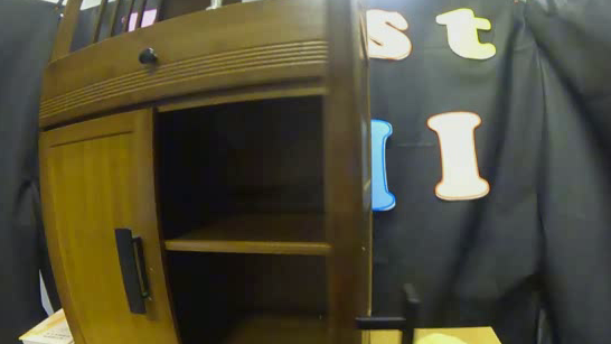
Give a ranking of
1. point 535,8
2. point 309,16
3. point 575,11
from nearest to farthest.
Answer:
point 309,16, point 575,11, point 535,8

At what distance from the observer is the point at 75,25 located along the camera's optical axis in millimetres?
572

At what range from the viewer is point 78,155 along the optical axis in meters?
0.479

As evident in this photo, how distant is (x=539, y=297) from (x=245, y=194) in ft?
3.189

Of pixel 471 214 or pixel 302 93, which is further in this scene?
pixel 471 214

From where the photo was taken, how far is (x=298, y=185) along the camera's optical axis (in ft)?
2.413

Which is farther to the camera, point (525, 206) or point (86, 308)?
point (525, 206)

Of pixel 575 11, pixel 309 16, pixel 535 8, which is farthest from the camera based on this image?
pixel 535 8

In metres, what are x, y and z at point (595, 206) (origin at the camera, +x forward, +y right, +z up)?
(0.750, 0.798, -0.064)

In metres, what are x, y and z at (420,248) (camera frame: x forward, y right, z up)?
(0.984, 0.336, -0.246)

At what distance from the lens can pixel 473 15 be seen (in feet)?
3.548

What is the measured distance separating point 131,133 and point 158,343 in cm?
35.9

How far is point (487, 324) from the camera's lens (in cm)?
92.0

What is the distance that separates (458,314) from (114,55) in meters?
1.136

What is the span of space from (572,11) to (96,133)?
4.008 ft

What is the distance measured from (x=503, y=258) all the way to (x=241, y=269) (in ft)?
2.522

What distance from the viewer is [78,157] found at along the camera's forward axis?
479 millimetres

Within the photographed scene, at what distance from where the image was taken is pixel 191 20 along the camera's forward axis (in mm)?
440

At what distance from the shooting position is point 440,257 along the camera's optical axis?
97.3 centimetres

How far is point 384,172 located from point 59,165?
2.724ft

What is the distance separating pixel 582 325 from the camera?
693mm

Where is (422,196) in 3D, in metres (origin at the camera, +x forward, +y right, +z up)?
(1.004, 0.341, -0.075)

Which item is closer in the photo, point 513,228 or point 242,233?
point 242,233
